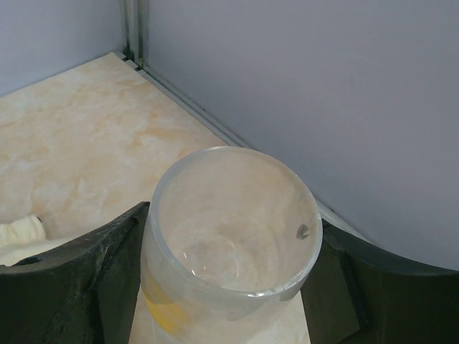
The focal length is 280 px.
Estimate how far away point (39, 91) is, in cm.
36.2
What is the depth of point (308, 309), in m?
0.127
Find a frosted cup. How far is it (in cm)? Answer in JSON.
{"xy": [233, 234], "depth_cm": 15.5}
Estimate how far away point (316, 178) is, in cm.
40.9
